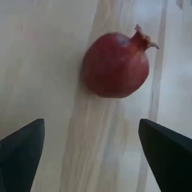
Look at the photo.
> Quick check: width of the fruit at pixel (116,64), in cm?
4 cm
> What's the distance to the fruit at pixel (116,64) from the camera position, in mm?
112 mm
